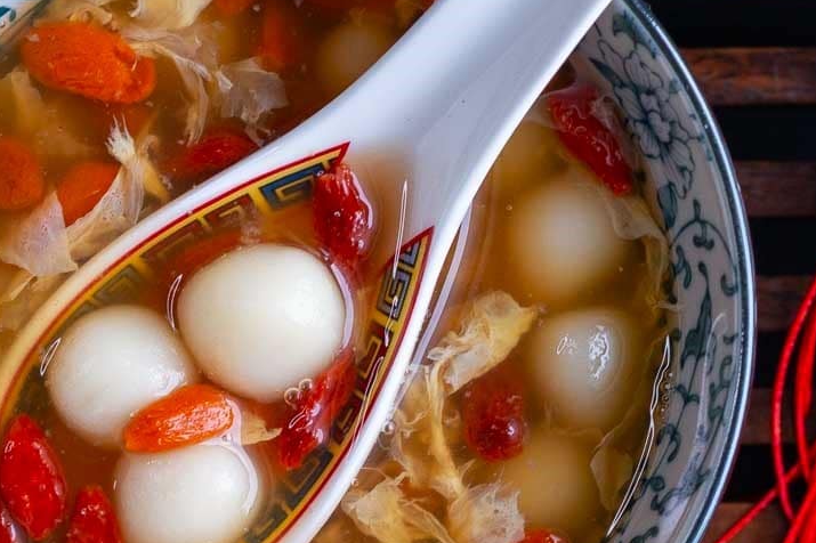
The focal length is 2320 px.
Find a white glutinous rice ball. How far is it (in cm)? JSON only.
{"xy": [263, 319], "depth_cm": 29.1}
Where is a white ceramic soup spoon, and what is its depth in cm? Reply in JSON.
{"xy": [420, 150], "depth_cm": 29.3}
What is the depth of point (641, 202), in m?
0.297
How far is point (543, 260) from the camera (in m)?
0.300
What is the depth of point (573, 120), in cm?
29.7
